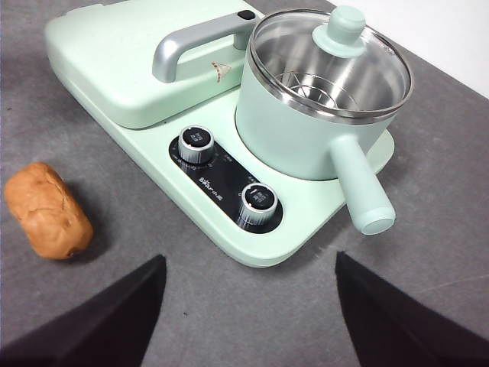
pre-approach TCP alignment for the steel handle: 2.1 inches to the left / 3.0 inches up
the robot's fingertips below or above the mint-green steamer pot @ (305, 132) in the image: below
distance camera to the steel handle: 13.3 inches
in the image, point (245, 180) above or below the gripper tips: above
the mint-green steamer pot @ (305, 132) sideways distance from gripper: 1.8 inches to the right
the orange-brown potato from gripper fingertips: 9.2 inches
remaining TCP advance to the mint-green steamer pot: 7.5 inches
